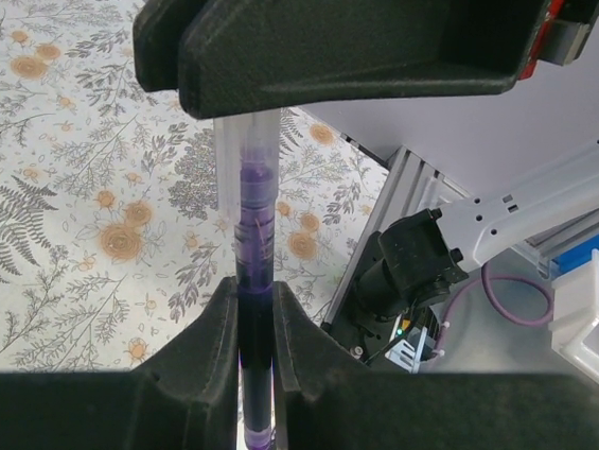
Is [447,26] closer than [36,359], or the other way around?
[447,26]

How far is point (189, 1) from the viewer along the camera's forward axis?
0.260 feet

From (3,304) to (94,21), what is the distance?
43.5 cm

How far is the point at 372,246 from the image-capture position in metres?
0.61

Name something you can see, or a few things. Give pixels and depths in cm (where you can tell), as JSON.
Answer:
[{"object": "dark purple pen", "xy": [257, 258], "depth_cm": 11.2}, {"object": "clear cap", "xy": [247, 145]}]

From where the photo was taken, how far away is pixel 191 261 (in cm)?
49.7

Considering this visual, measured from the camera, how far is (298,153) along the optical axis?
0.67m

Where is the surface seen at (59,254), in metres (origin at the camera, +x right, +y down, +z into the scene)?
(-0.238, 0.029, 0.435)

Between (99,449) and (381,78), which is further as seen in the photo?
(381,78)

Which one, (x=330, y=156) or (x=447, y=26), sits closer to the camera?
(x=447, y=26)

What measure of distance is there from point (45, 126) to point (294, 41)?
0.52 metres

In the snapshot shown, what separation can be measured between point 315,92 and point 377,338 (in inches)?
19.33

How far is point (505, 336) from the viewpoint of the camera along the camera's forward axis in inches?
25.65

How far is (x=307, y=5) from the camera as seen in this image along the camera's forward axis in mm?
75

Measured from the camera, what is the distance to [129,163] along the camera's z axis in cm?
52.9

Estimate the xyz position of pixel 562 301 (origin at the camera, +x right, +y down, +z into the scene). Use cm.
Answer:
(39.1, 11.5, 70.5)

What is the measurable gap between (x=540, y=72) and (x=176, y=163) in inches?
19.90

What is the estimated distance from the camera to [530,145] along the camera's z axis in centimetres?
72.0
